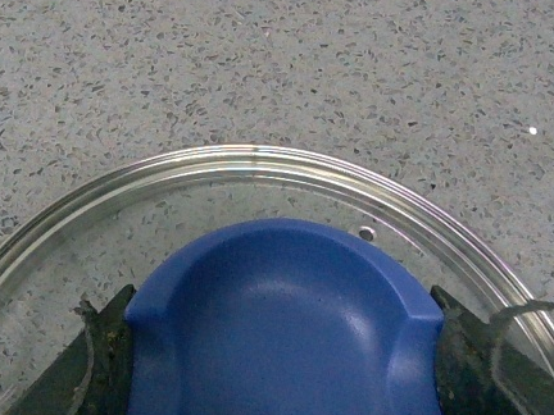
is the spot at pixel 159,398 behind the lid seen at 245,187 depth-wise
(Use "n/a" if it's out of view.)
Nope
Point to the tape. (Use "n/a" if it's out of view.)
n/a
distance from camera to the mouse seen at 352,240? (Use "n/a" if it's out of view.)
n/a
